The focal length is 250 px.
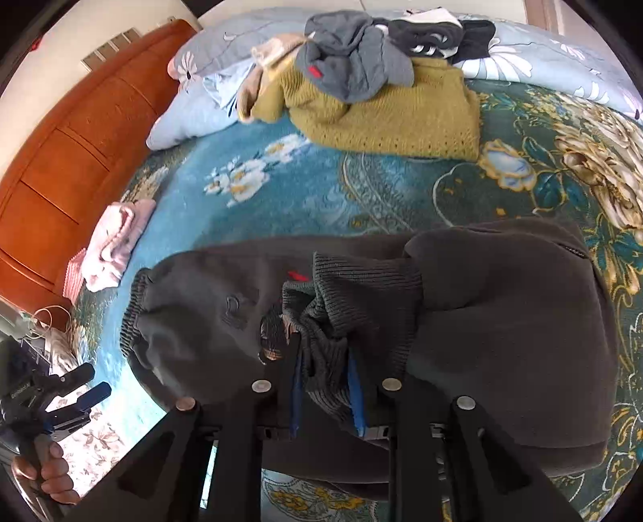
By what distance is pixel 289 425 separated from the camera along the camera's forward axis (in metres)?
0.062

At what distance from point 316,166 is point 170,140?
2.193ft

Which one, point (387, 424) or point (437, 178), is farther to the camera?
point (437, 178)

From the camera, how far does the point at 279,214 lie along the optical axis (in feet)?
0.947

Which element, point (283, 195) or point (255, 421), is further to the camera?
point (283, 195)

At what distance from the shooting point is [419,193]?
22.3cm

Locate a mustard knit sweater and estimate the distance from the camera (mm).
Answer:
[394,117], 255 mm

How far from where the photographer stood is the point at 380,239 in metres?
0.190

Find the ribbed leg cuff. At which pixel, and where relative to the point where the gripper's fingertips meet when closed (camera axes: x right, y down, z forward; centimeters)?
[354, 304], offset (1.5, -2.3, -1.2)

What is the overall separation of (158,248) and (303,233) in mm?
327

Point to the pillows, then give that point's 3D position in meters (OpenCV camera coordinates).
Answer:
[193,117], at (-0.357, -0.443, 0.514)

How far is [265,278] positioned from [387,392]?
0.160 m

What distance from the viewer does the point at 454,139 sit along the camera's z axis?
0.656 ft

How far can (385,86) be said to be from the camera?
25.8 centimetres

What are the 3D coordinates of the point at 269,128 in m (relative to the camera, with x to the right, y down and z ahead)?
(-0.103, -0.292, 0.420)

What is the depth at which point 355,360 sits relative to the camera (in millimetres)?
90

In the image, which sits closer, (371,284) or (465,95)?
(371,284)

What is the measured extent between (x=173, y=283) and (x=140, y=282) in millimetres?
80

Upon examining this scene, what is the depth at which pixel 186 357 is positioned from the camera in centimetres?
20.2

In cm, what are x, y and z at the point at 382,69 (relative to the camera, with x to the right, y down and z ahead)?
(7.9, -26.7, 22.7)

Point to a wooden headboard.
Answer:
(60, 169)
